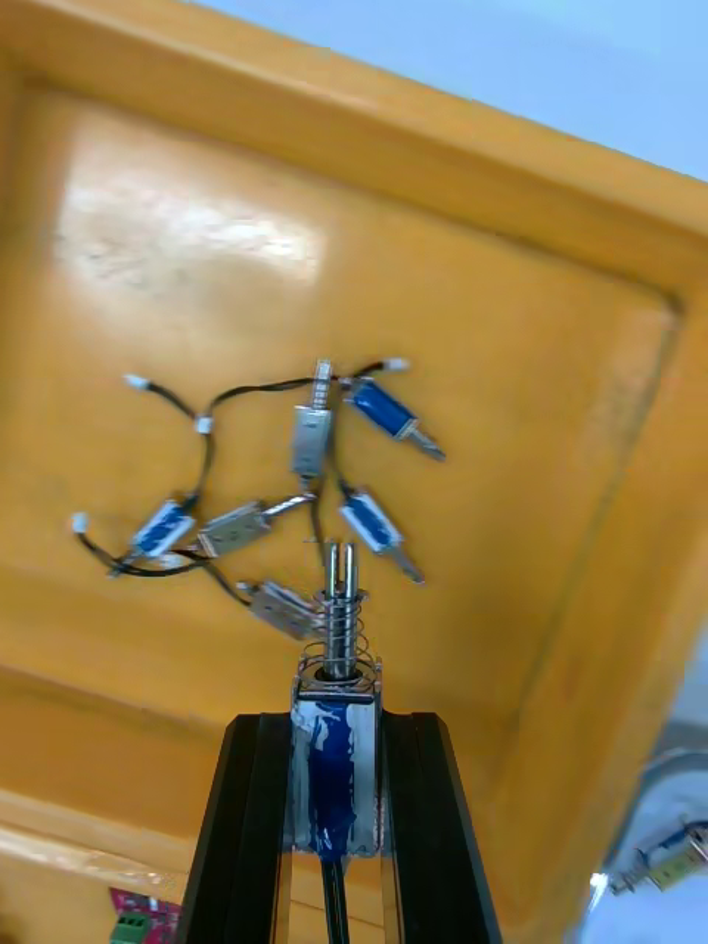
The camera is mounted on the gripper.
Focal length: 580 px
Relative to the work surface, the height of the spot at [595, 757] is 2.3 inches.
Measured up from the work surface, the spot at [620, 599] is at 1.3 inches.
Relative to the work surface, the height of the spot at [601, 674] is 1.6 inches.
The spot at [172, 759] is 1.0 inches above the work surface.
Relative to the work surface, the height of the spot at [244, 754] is 7.2 inches.
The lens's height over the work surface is 10.4 inches.
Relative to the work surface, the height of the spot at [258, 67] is 2.2 inches.
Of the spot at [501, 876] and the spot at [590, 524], the spot at [590, 524] is lower.
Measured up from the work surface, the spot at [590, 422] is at 0.0 inches.
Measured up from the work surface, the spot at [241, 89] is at 1.7 inches.
